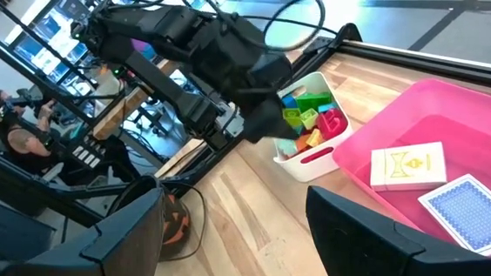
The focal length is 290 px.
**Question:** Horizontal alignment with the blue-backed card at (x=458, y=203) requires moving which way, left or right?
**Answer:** Hmm, right.

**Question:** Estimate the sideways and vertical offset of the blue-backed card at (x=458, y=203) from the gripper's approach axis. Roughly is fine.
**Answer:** Go 0.29 m right and 0.12 m down.

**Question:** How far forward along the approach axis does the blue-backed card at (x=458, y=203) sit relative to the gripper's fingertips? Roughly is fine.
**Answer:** I'd say 0.21 m.

